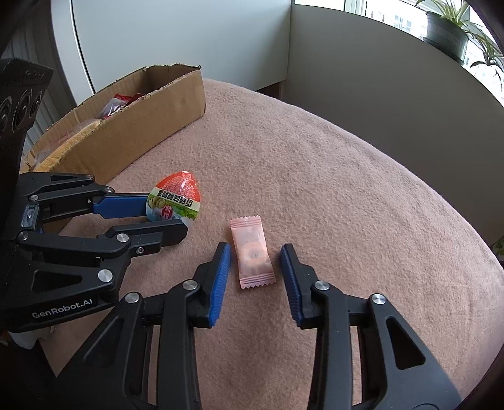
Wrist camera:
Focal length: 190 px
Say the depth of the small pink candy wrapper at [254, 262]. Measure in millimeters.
116

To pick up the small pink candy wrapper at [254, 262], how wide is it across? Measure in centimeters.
1.9

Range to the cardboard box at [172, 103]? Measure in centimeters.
17.4

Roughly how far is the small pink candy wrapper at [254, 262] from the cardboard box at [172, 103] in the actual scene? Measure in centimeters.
17.4

